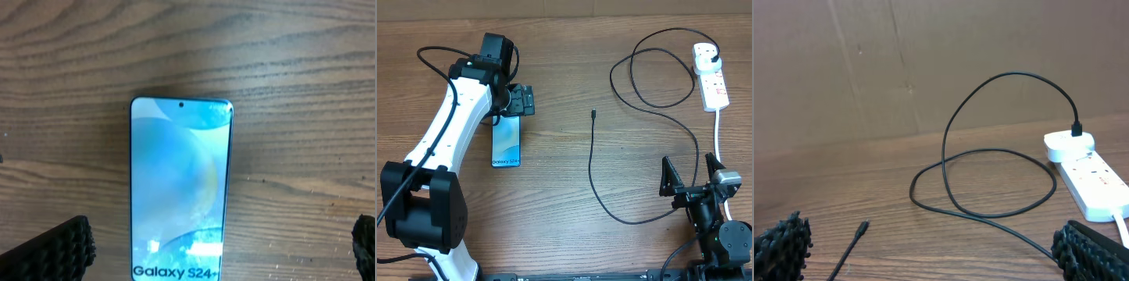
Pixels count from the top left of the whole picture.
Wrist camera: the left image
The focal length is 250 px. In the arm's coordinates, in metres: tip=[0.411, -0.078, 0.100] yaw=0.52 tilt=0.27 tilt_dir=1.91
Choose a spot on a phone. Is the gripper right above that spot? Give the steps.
Phone: pixel (180, 187)
Spot straight below the gripper: (207, 161)
Gap right in the picture ≈ -0.020 m
Gap up in the picture ≈ -0.021 m
Picture right, in the arm's axes = (cos(yaw), sin(yaw)) = (cos(0.52), sin(0.52)) = (0.868, 0.497)
Picture up, in the arm's axes = (-sin(yaw), cos(yaw)) = (-0.497, 0.868)
Move = gap right × picture right + gap up × picture up = -0.020 × (0.868, 0.497) + (-0.021) × (-0.497, 0.868) = (-0.007, -0.028) m
Target = tip + move = (0.411, -0.078) + (-0.007, -0.028) = (0.404, -0.106) m
Distance to move = √((-0.007)² + (-0.028)²) = 0.029 m
Lined up (within 0.02 m)? 0.029 ≥ 0.02, so no
